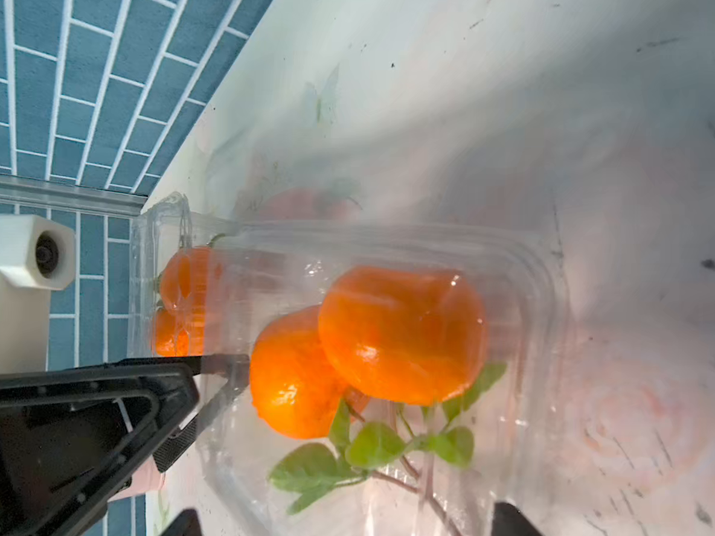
(1) How far ahead of the fingertips is the orange at pixel [297, 384], measured along the gripper's pointing direction?
Solution: 7.4 centimetres
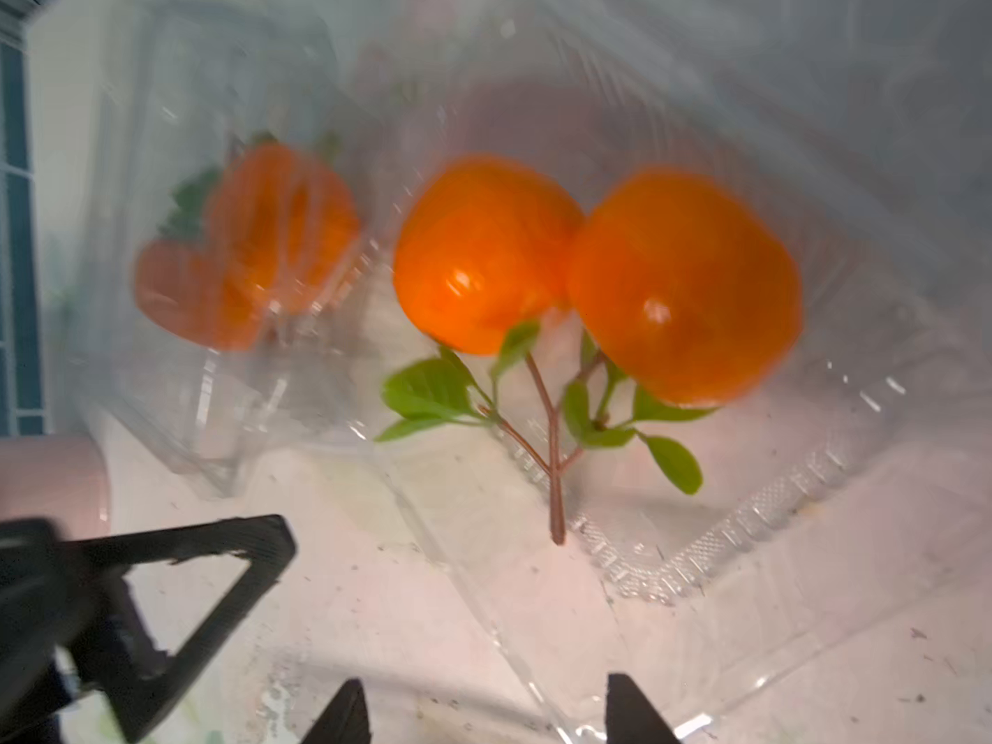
(2) How far ahead of the fingertips is the orange at pixel [685, 288], measured along the gripper's pointing direction?
Solution: 5.3 centimetres
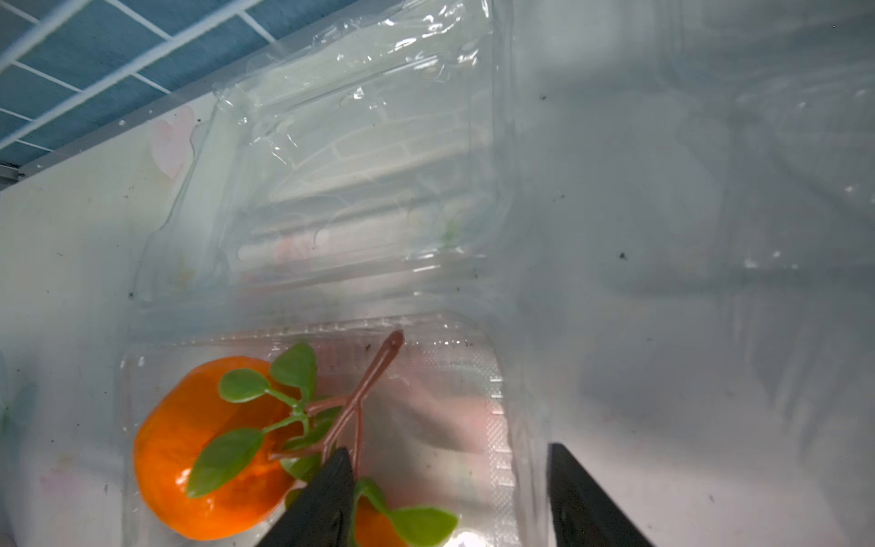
(3) How far ahead of the fingertips is the fruit at pixel [193, 416], measured along the gripper's pointing direction?
Solution: 2.1 centimetres
